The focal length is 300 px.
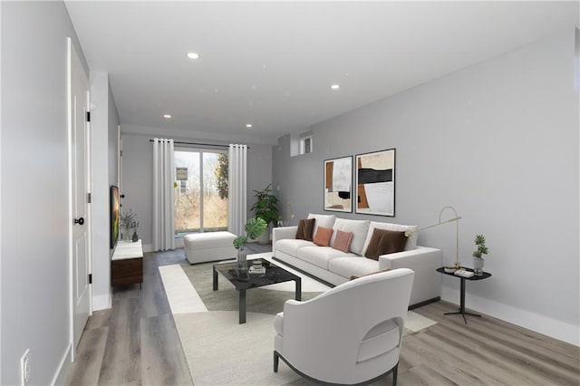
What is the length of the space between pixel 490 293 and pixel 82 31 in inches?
183

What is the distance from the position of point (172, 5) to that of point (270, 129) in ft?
14.6

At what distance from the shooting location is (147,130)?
6434mm

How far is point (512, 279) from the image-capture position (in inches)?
118

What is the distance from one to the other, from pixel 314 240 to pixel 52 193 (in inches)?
147

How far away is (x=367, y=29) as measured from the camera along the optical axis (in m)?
2.60

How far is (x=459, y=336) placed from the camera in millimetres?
2709

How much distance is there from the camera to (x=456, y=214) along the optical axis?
3533mm

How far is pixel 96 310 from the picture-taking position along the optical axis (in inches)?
129

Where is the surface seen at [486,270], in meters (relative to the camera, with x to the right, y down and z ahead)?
(2.08, 0.82, 3.23)

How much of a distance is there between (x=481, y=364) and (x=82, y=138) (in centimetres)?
387

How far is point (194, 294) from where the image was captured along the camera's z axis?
378 cm

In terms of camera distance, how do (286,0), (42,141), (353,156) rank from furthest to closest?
(353,156) > (286,0) > (42,141)

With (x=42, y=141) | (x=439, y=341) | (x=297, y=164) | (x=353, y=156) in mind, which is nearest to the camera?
(x=42, y=141)

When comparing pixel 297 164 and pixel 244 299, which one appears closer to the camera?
pixel 244 299

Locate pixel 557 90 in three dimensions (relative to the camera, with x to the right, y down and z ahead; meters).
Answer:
(2.38, -0.92, 2.71)

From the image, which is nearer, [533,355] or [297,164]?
[533,355]

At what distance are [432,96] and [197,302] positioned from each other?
12.4 feet

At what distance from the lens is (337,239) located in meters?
4.55

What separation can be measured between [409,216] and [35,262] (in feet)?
12.8

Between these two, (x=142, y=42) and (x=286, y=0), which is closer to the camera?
(x=286, y=0)

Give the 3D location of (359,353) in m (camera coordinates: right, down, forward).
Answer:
(0.41, 0.94, 1.79)

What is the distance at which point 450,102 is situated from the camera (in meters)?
3.58
